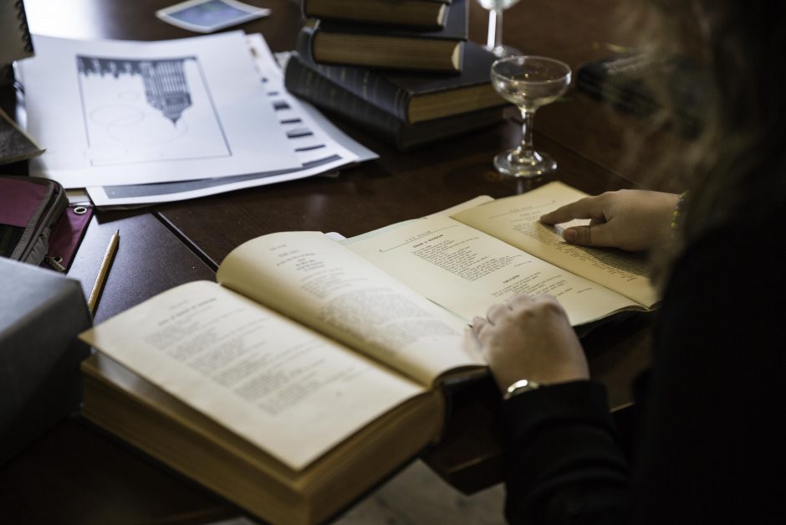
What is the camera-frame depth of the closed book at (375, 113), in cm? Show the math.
Edge pixels: (284, 68), (504, 119)
Real size parallel to the image plane: about 37.0 cm
Size in pixels = sqrt((504 - 284)^2 + (119 - 68)^2) = 226 px
Focal length: about 870 px
Depth = focal length * real size / size in pixels = 870 * 37.0 / 226 = 142.4 cm
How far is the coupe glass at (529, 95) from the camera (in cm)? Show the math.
Edge pixels: (531, 55), (531, 178)
Real size parallel to the image plane: about 18.5 cm
Size in pixels = 178 - 55 = 123 px
Depth = focal length * real size / size in pixels = 870 * 18.5 / 123 = 130.9 cm
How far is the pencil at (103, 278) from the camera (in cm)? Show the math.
Edge pixels: (119, 230), (89, 311)
Real size parallel to the image plane: about 10.3 cm
Size in pixels = sqrt((119 - 89)^2 + (311 - 230)^2) = 86 px
Depth = focal length * real size / size in pixels = 870 * 10.3 / 86 = 104.2 cm
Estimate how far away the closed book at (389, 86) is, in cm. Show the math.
Edge pixels: (308, 68), (492, 54)
Real size parallel to the image plane: about 29.4 cm
Size in pixels = sqrt((492 - 308)^2 + (68 - 54)^2) = 185 px
Depth = focal length * real size / size in pixels = 870 * 29.4 / 185 = 138.3 cm
